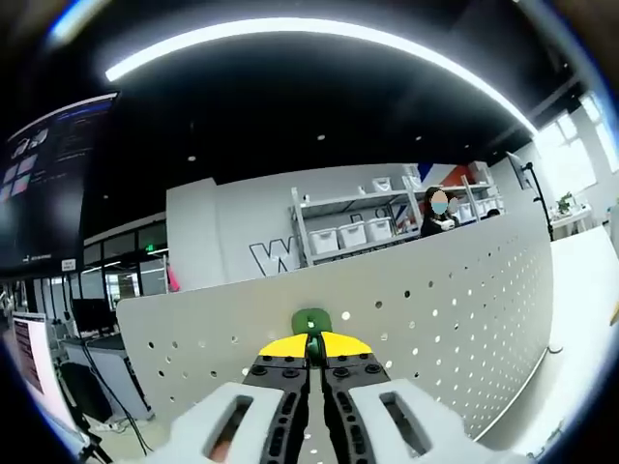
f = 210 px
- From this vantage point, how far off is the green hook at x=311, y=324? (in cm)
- roughly 12.1 cm
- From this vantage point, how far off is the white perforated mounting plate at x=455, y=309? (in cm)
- roughly 14.3 cm
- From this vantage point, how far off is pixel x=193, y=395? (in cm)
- roughly 10.4 cm
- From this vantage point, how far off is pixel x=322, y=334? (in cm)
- roughly 10.6 cm
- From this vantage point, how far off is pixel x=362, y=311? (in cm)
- roughly 13.3 cm
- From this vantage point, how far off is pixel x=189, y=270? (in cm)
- roughly 218.7 cm
